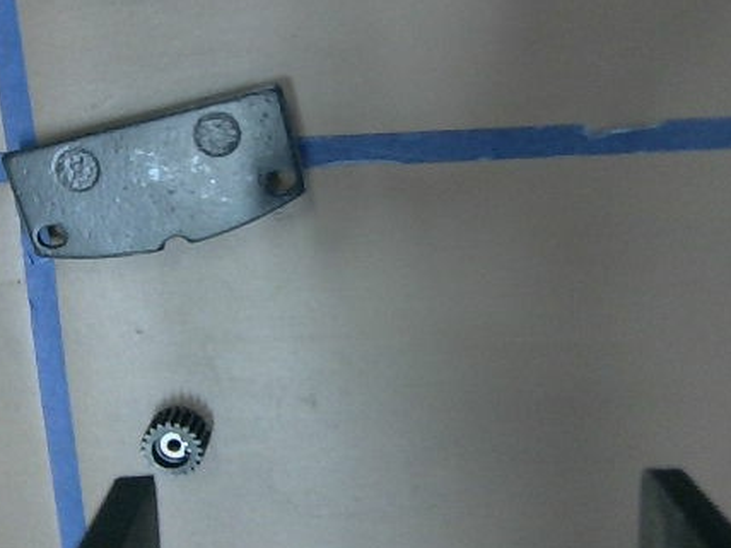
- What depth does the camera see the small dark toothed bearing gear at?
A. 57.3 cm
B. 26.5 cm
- B
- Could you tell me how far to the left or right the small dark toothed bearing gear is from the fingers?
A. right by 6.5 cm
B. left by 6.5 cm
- B
